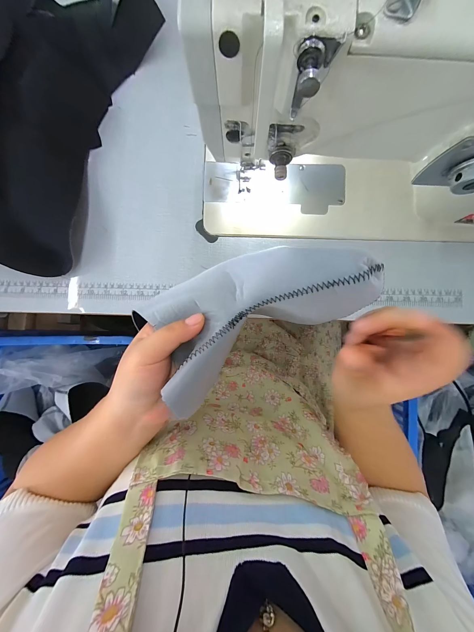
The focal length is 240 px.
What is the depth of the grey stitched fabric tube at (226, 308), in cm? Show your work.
Edges: (161, 398), (380, 262)
Actual size ≈ 20.9 cm
Apparent size = √((380 − 161)² + (398 − 262)²) = 258 px
Distance = focal length × actual size ÷ apparent size = 240 × 20.9 ÷ 258 = 19.4 cm
